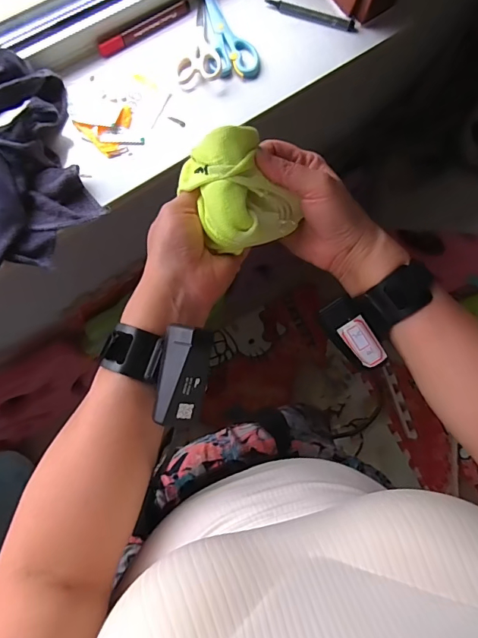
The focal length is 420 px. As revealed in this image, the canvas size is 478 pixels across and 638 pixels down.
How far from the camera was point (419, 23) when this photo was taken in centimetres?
76.4

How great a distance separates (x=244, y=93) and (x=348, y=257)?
27.6 centimetres

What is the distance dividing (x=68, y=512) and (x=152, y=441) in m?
0.07

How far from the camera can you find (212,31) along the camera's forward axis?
1.653ft

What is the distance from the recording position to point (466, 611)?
18.7 cm

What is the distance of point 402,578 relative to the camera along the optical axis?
0.20m

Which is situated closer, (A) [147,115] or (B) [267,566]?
(B) [267,566]

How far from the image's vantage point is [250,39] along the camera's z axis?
510 mm

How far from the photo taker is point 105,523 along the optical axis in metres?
0.29

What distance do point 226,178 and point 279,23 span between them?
0.34m

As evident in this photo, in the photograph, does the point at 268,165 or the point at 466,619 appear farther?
the point at 268,165

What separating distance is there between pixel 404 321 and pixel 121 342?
23.2cm

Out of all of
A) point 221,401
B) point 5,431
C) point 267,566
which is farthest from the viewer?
point 221,401

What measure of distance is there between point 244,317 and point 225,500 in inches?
43.33

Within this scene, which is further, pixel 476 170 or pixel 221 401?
pixel 221 401

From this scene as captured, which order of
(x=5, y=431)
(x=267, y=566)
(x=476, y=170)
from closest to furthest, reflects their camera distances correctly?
(x=267, y=566) < (x=476, y=170) < (x=5, y=431)

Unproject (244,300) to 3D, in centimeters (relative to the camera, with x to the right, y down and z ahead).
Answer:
(1.8, -6.4, 140.6)

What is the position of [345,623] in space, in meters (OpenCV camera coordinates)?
(0.045, 0.128, 0.188)

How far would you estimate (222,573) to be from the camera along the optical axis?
20.8 cm

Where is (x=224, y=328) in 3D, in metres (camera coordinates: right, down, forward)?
(-0.050, 0.029, 1.397)

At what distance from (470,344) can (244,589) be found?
0.820 feet

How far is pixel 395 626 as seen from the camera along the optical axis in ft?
0.60

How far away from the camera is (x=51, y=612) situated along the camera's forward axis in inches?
9.65
